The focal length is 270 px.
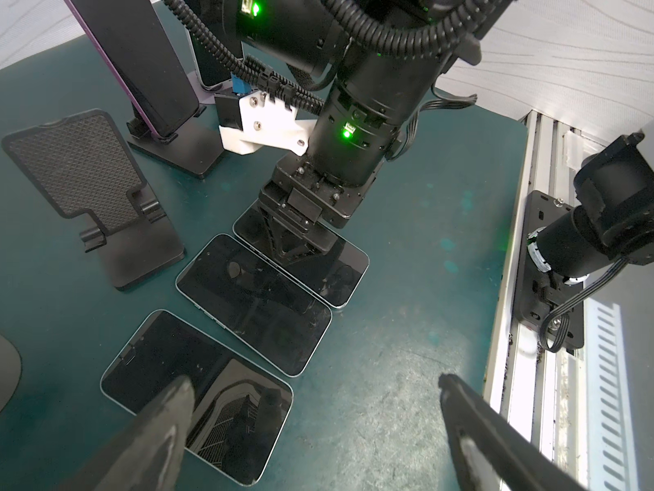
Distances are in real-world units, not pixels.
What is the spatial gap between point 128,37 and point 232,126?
0.465 ft

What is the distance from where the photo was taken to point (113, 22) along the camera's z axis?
228mm

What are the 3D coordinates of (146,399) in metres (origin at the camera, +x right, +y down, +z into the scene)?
(-0.145, 0.115, 0.217)

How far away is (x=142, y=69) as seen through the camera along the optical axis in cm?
25.8

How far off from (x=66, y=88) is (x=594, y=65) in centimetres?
79.3

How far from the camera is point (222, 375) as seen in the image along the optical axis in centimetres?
23.5

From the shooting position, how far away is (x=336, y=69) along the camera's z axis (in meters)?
0.158

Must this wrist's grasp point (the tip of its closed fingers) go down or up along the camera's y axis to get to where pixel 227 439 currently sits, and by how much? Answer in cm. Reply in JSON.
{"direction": "down", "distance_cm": 9.4}

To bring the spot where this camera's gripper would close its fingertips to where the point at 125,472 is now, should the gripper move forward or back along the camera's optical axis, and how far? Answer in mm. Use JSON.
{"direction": "back", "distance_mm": 33}

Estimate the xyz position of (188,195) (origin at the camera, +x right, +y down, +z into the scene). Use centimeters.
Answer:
(-16.5, -5.6, 31.7)

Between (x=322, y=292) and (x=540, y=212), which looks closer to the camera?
(x=322, y=292)

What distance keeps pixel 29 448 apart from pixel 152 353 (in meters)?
0.095

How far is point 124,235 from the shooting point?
27.6cm

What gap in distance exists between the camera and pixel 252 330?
0.257 m

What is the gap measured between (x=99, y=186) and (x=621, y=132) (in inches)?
29.56

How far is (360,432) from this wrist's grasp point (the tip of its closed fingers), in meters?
0.178

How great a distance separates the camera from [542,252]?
1.075ft

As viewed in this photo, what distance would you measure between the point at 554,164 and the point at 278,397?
1.703 ft

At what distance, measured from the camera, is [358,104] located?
0.163 m

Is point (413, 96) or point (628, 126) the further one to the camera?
point (628, 126)

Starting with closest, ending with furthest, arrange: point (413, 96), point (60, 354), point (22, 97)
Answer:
1. point (413, 96)
2. point (60, 354)
3. point (22, 97)

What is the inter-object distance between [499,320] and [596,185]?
14.9cm

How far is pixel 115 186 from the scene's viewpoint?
0.750 ft

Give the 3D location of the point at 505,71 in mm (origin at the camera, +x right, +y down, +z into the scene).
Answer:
(315, -288, 490)

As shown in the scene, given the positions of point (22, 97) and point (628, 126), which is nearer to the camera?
point (22, 97)

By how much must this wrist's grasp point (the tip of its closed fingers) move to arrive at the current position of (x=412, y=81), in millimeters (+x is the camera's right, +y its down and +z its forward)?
(51, -130, 52)

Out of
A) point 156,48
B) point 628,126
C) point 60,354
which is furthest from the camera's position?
point 628,126
